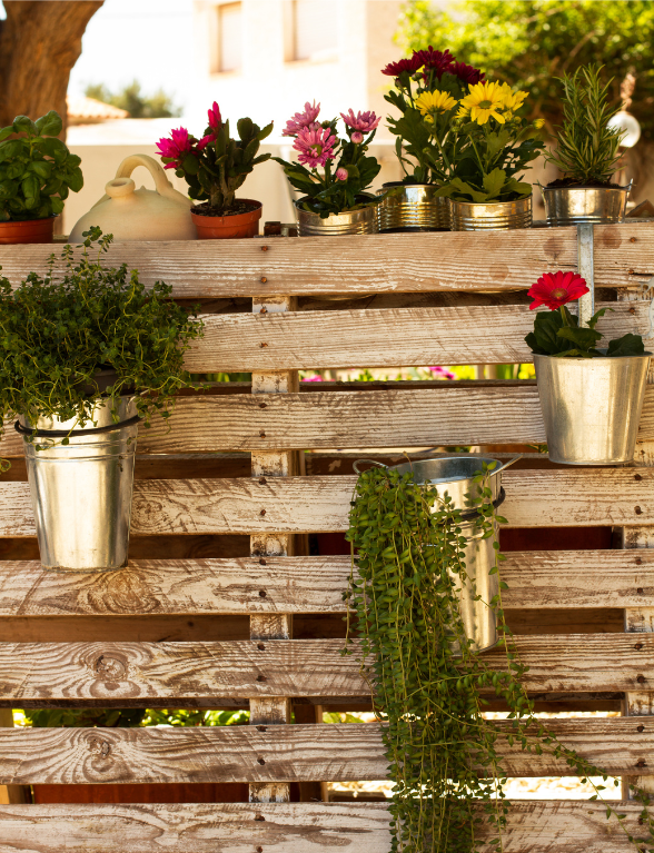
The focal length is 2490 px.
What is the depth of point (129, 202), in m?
3.17
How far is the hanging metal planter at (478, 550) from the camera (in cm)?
304.2
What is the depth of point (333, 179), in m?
3.12
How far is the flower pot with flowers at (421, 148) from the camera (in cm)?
317.4
